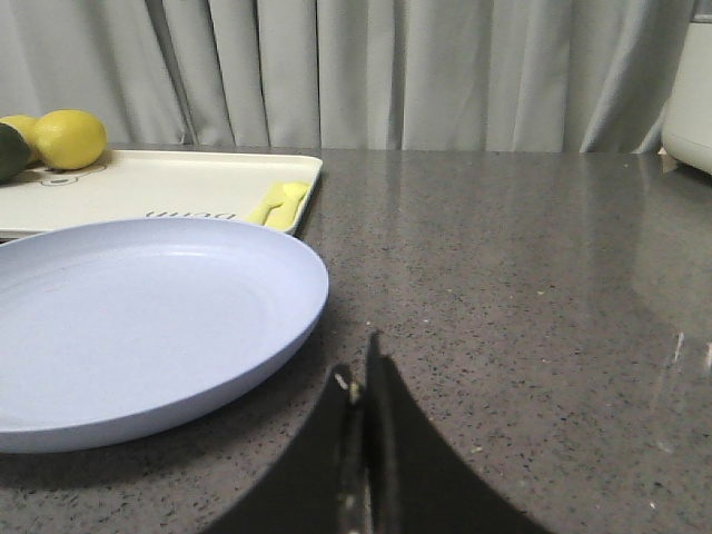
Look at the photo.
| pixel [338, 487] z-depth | 7.0 cm. |
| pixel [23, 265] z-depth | 35.1 cm. |
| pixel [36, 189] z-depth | 55.3 cm. |
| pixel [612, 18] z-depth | 65.7 cm. |
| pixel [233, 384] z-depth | 22.4 cm. |
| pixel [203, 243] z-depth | 38.8 cm. |
